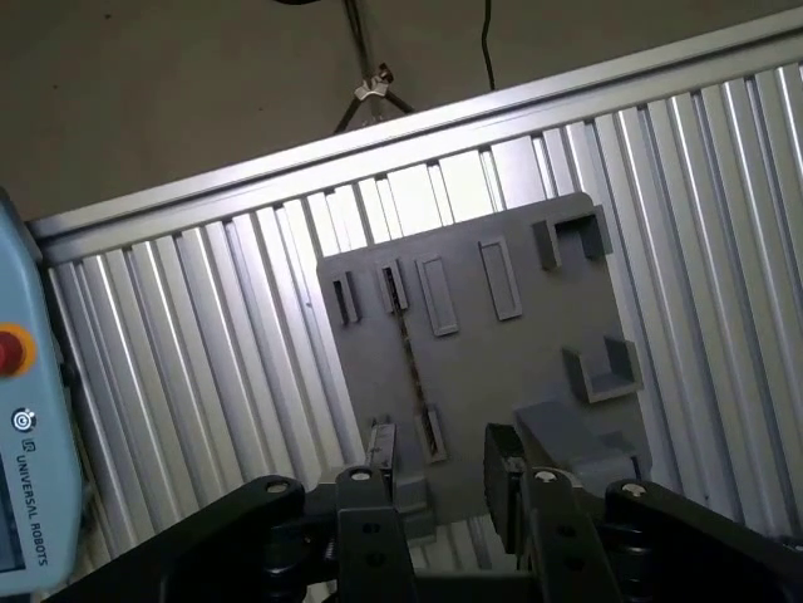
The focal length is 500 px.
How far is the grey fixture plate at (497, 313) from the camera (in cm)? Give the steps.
Actual span: about 20.3 cm
Opposite edges: (352, 398), (619, 330)
Apparent span = sqrt((619 - 352)^2 + (398 - 330)^2) = 276 px
Depth = focal length * actual span / apparent span = 500 * 20.3 / 276 = 36.8 cm
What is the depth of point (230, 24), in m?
1.106
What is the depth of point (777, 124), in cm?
35.6
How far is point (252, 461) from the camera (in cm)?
37.8
